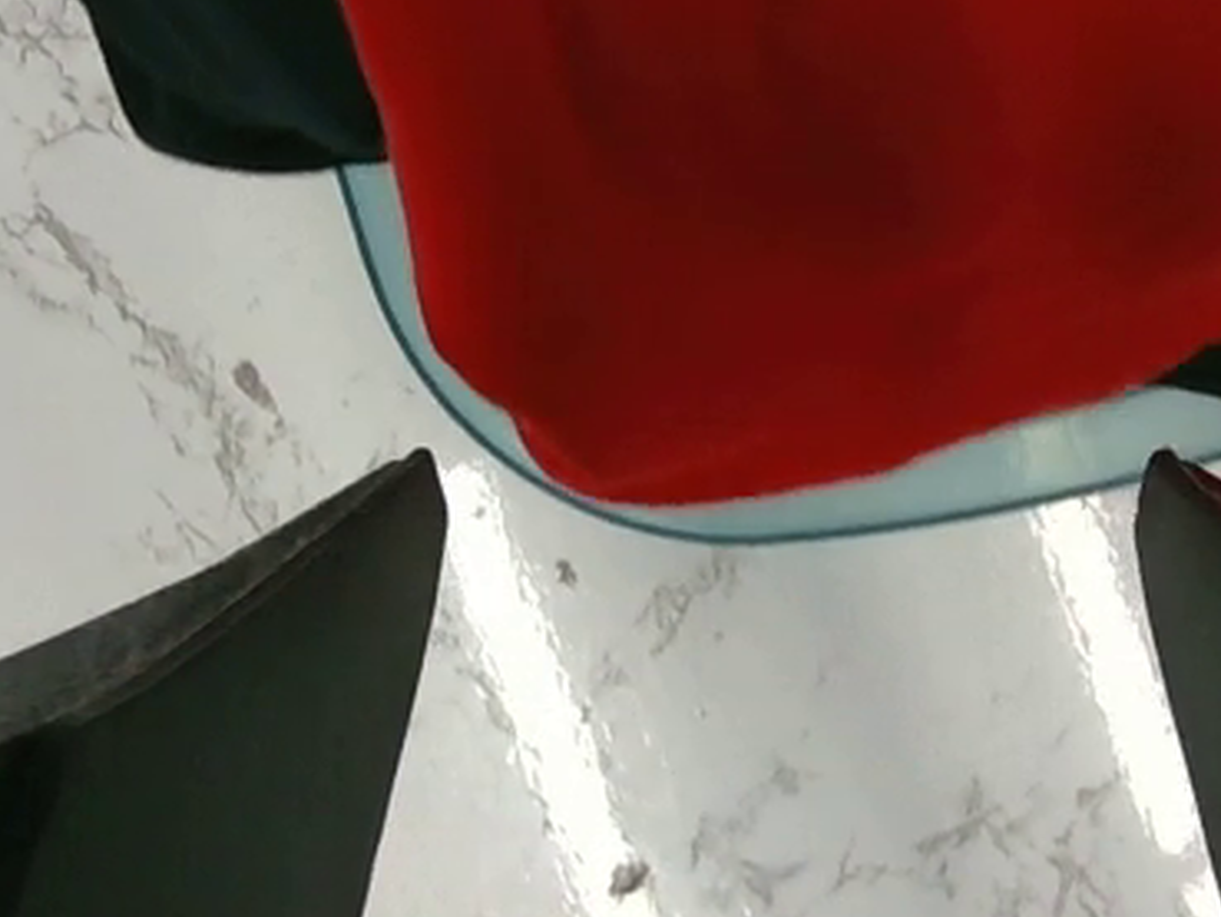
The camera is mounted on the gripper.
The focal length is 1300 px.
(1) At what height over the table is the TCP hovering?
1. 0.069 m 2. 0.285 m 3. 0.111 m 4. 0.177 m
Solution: 4.
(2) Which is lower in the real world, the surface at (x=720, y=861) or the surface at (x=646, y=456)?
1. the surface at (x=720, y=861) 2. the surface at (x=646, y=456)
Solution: 1.
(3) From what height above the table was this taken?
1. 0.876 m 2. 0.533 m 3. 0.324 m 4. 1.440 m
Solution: 3.
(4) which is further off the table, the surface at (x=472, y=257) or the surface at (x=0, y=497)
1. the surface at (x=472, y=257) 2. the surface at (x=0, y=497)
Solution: 1.
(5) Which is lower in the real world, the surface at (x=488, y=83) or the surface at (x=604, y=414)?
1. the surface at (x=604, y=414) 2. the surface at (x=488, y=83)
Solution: 1.
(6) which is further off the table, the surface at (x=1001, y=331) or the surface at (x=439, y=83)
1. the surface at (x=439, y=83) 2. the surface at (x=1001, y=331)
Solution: 1.
